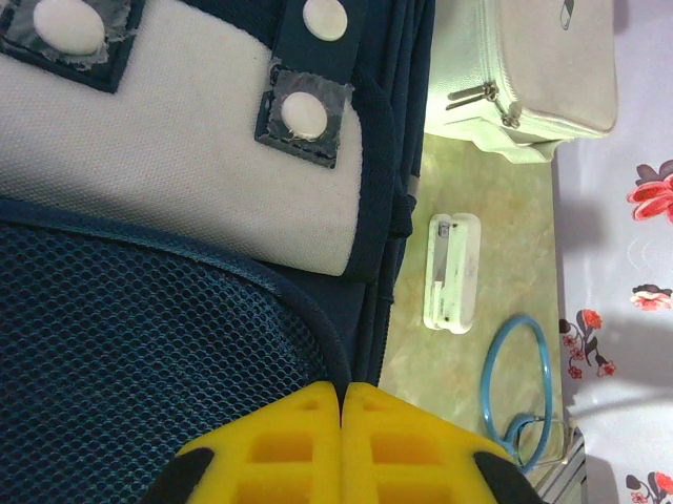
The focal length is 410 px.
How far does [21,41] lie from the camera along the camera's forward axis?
8.3 centimetres

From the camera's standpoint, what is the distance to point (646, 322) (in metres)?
0.559

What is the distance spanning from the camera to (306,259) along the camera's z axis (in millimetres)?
111

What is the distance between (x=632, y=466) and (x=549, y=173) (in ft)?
1.496

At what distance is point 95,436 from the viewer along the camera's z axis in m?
0.092

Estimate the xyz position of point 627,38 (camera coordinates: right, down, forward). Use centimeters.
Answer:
(36.5, -26.9, 51.4)

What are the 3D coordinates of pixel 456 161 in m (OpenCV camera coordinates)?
(0.120, -0.090, 0.410)

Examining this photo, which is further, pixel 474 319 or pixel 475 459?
pixel 474 319

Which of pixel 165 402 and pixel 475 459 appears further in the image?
pixel 165 402

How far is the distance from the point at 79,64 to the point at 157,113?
1.7cm

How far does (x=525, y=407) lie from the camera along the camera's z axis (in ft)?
1.701

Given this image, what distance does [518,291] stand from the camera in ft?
1.651

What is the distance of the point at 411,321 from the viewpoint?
368mm

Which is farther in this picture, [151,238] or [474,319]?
[474,319]

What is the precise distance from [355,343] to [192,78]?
0.083 metres

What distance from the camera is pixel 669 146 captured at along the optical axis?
19.87 inches

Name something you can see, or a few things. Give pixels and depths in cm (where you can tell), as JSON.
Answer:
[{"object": "white rounded box", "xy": [535, 64], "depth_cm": 31.3}, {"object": "blue-handled ring", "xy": [515, 378]}]

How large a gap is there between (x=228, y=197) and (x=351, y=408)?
5.7 cm
